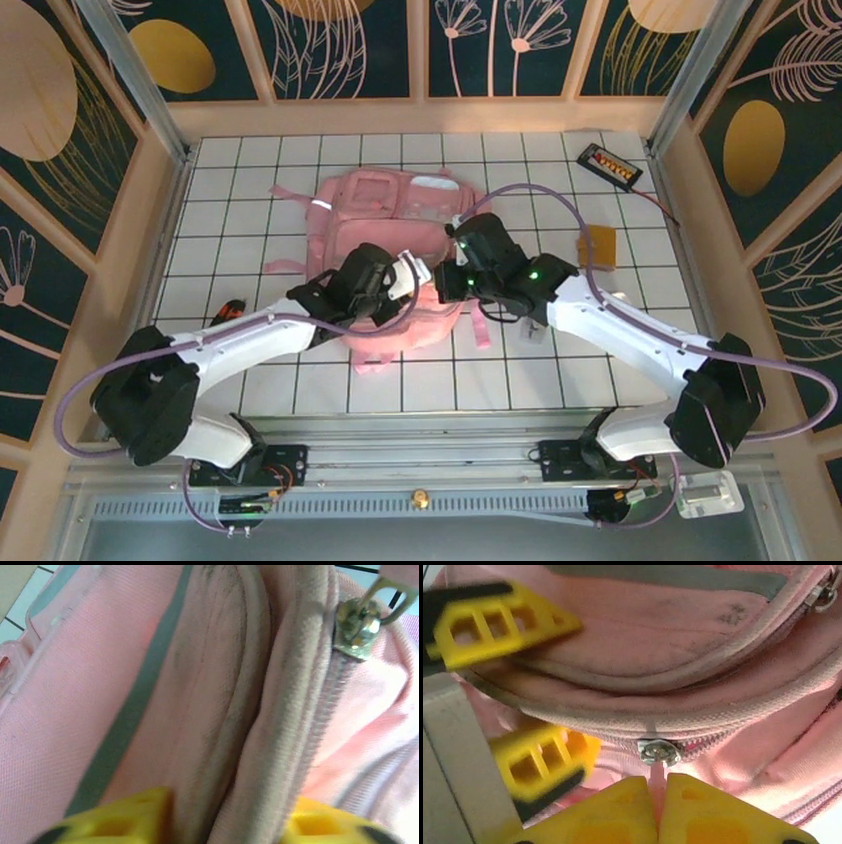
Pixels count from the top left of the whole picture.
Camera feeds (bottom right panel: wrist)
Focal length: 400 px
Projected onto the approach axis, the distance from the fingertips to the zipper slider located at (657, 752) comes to 2 centimetres.
